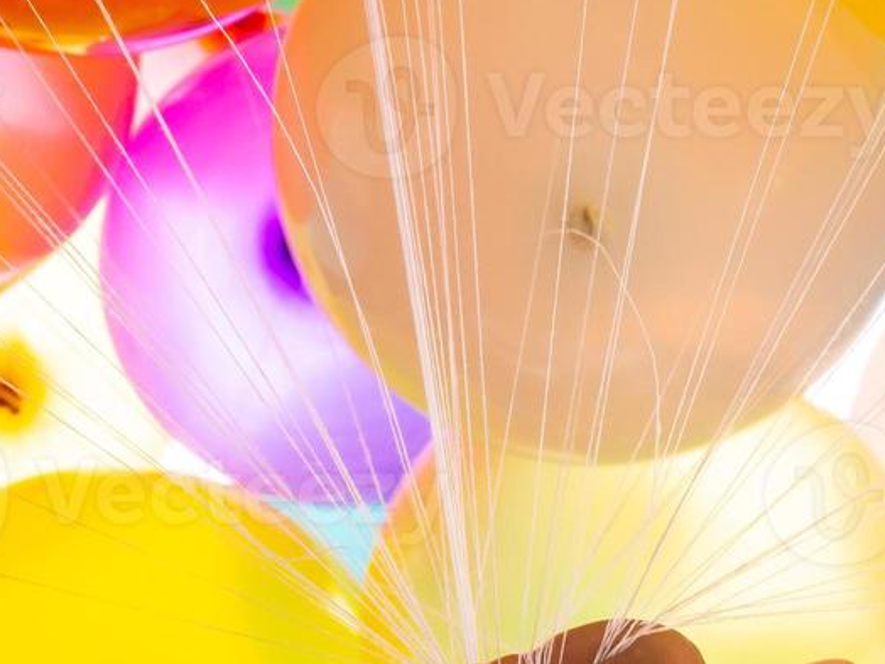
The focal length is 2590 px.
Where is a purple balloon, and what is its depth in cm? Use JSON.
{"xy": [238, 304], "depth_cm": 118.4}
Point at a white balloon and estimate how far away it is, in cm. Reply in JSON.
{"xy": [597, 137], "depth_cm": 97.3}
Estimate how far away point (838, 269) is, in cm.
100.5
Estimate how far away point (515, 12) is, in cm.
98.3
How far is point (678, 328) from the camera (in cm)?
98.9
